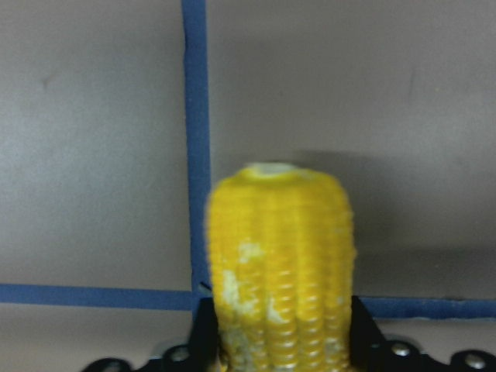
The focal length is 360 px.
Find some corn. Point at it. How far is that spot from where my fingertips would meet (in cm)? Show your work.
Where the fingertips would meet: at (277, 316), depth ~ 16.0 cm
Corn: at (281, 251), depth ~ 12.1 cm
Forward = object depth - fingertip depth = 12.1 - 16.0 = -3.9 cm
Right of the fingertips ~ -0.2 cm
Down from the fingertips ~ -3.6 cm
Distance = sqrt(forward**2 + right**2 + down**2) = sqrt((-3.9)**2 + (-0.2)**2 + (-3.6)**2) = 5.3 cm
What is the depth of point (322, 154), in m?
0.15
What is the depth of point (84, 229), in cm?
16.5
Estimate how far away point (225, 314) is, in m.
0.13
